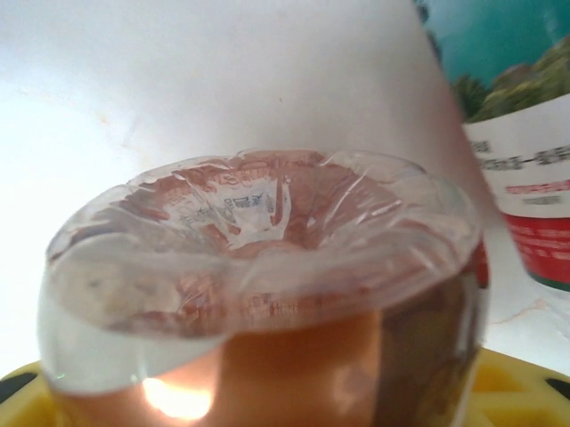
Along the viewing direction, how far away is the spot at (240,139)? 112 millimetres
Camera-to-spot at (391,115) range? 108 millimetres
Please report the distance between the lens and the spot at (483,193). 112 millimetres
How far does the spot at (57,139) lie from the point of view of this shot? 114 millimetres
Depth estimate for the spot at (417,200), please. 113 millimetres
